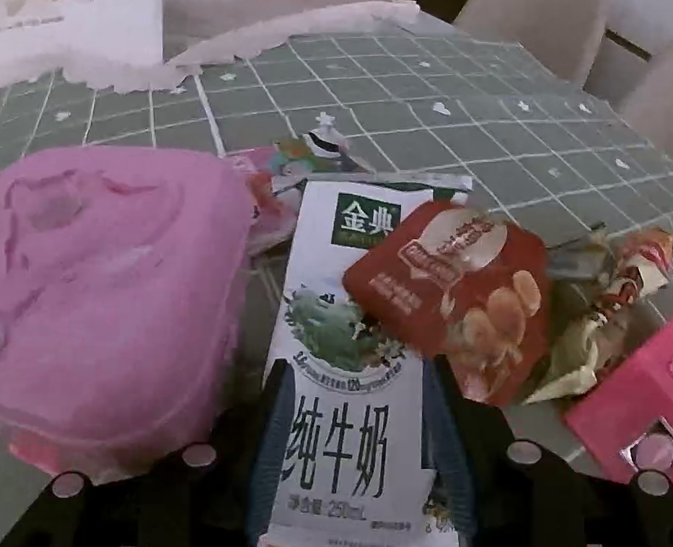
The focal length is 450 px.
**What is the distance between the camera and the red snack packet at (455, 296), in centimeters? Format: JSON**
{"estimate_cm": 14.2}

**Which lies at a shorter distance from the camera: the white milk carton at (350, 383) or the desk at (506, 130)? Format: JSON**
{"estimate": "white milk carton"}

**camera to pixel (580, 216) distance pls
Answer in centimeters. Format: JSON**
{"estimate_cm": 26.2}

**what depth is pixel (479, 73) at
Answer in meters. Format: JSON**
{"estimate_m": 0.409}

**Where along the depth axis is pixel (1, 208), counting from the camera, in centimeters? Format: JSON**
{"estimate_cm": 8.3}

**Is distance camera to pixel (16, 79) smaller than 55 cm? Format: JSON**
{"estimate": true}

